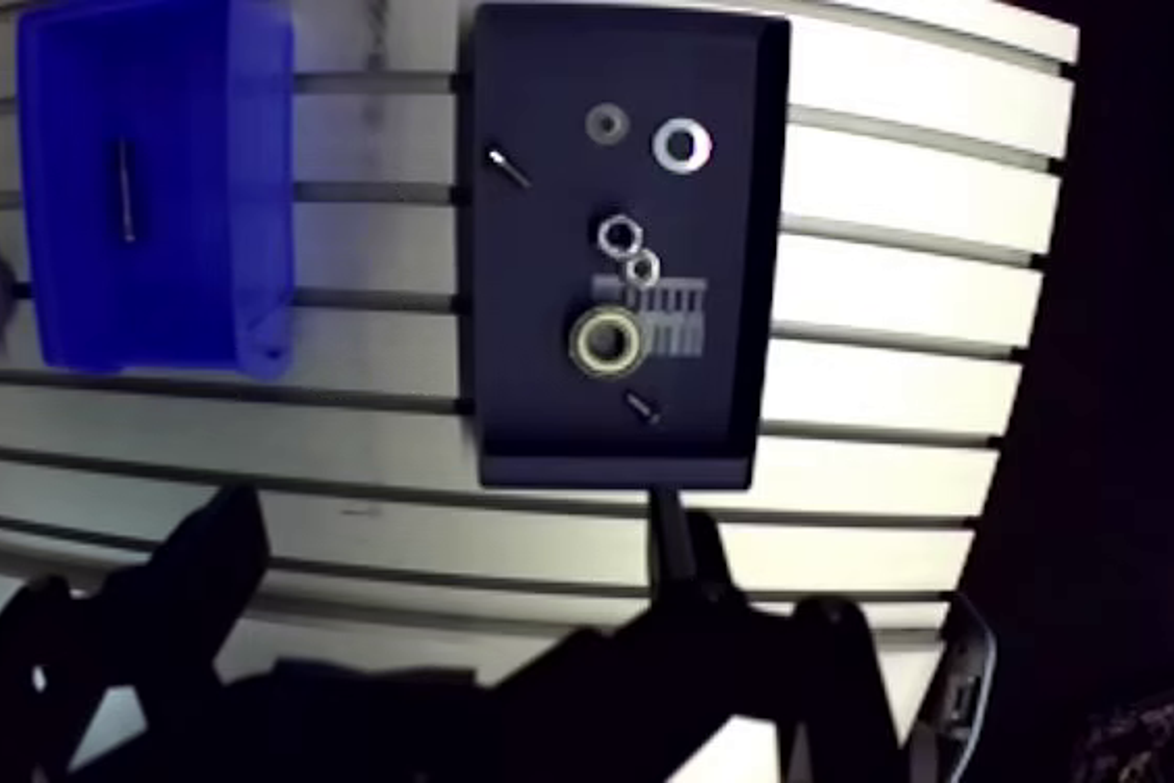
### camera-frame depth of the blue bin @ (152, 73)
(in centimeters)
The estimated depth of the blue bin @ (152, 73) from the camera is 30.5 centimeters.

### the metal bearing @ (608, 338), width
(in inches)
The estimated width of the metal bearing @ (608, 338) is 1.2 inches.

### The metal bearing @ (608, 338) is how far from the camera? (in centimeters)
The metal bearing @ (608, 338) sits 35.6 centimeters from the camera.

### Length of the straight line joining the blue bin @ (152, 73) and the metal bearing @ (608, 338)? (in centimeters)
The blue bin @ (152, 73) and the metal bearing @ (608, 338) sit about 25.0 centimeters from each other.

